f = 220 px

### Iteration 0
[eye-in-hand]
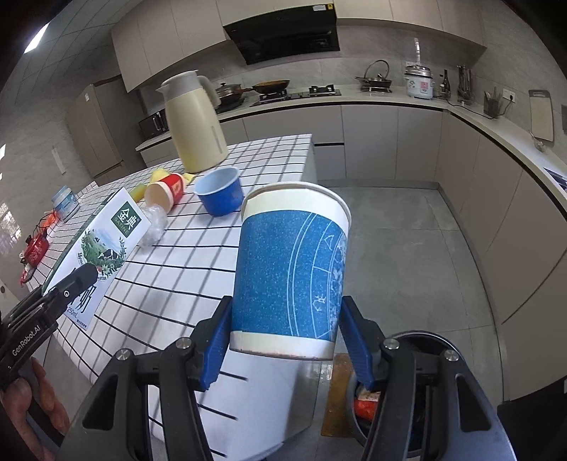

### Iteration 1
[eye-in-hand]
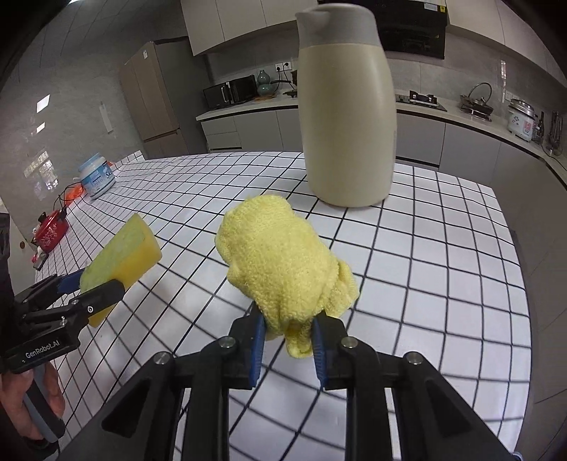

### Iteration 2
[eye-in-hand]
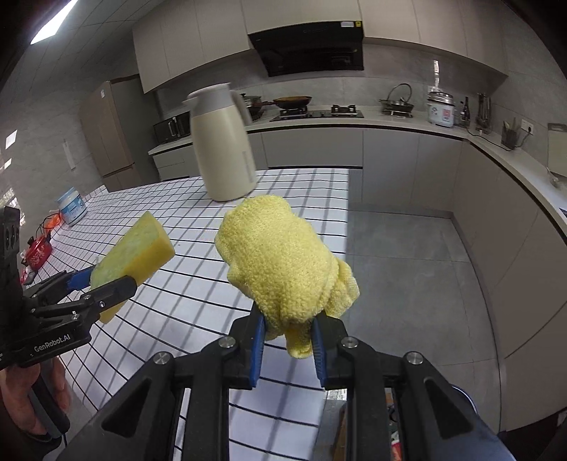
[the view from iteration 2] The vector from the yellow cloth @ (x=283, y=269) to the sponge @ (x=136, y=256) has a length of 108 millimeters.
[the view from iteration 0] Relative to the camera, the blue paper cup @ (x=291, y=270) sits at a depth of 85 millimeters.
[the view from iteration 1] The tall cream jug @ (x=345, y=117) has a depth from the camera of 189 millimeters.
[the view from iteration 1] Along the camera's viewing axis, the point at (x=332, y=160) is 230 millimeters out.
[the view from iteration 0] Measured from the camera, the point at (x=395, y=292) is 1038 millimeters away.
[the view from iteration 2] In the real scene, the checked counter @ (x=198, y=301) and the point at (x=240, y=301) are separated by 61 millimeters, point to point.
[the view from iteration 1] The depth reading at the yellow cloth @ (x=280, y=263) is 114 millimeters.
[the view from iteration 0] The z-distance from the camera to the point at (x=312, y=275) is 86 millimeters.
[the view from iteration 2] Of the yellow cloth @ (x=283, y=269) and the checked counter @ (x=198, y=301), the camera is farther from the checked counter.
